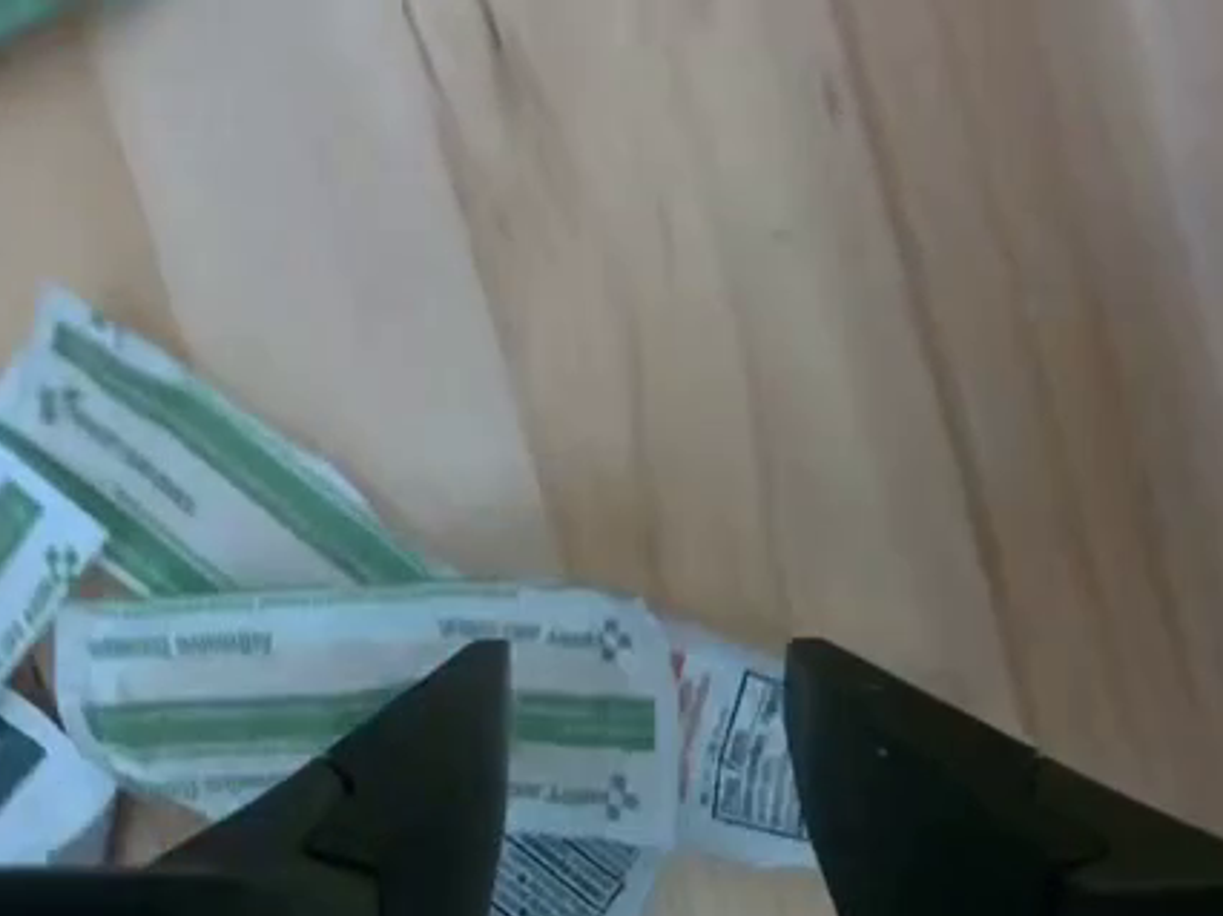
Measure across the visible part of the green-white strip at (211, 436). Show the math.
Real size ~ 5.9 cm
Edge pixels: (63, 325), (403, 580)
Size in pixels = sqrt((403 - 63)**2 + (580 - 325)**2) = 425 px
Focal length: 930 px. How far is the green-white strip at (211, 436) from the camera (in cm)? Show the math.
Depth = focal length * real size / size in pixels = 930 * 5.9 / 425 = 12.9 cm
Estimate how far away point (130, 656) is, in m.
0.128
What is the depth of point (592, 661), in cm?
12.1
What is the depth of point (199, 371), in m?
0.131
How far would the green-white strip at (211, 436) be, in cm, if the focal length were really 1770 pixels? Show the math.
Depth = focal length * real size / size in pixels = 1770 * 5.9 / 425 = 24.6 cm
